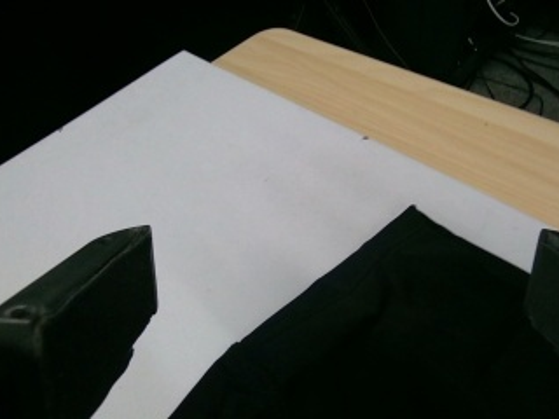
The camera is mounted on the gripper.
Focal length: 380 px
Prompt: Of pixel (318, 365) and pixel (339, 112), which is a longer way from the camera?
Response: pixel (339, 112)

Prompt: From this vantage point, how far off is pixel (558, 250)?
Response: roughly 7.6 cm

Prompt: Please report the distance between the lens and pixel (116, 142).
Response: roughly 28.0 cm

